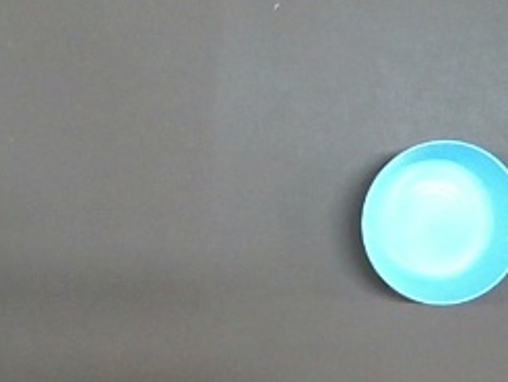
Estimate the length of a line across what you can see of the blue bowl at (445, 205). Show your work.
True span ≈ 12.4 cm
Edge pixels: (443, 141), (443, 304)
Span in pixels = 304 - 141 = 163 px
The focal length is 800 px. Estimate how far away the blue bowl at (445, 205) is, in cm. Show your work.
Depth = focal length * true span / span in pixels = 800 * 12.4 / 163 = 60.9 cm
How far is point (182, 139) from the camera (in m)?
0.618
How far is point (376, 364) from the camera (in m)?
0.641
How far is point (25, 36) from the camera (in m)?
0.608
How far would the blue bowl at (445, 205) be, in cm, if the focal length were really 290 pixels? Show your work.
Depth = focal length * true span / span in pixels = 290 * 12.4 / 163 = 22.1 cm
